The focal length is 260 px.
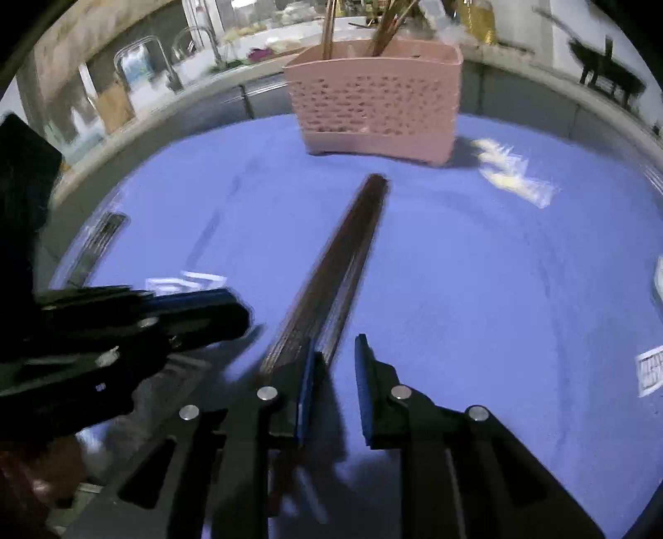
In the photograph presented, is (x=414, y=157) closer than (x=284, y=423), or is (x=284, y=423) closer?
(x=284, y=423)

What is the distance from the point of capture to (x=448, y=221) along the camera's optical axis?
0.17m

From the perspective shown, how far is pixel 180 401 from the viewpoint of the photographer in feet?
0.42

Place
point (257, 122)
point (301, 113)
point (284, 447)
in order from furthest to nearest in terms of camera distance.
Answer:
point (257, 122)
point (301, 113)
point (284, 447)

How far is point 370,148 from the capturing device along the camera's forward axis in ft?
0.74

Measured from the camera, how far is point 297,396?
78 mm

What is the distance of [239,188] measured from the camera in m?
0.24

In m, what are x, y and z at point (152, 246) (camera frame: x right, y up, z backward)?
(-0.190, 0.039, -0.216)

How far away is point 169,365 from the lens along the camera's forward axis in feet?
0.47

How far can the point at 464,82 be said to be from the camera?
550mm

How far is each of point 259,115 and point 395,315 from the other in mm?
681

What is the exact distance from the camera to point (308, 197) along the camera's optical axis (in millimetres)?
209

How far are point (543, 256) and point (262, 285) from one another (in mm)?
206

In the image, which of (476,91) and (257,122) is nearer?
(257,122)

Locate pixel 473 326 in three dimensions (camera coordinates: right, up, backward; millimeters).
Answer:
(79, -24, -127)

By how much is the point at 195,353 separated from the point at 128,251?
0.19 meters

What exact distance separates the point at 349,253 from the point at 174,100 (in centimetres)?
70.2

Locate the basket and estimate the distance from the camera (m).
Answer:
(375, 100), 0.179 m
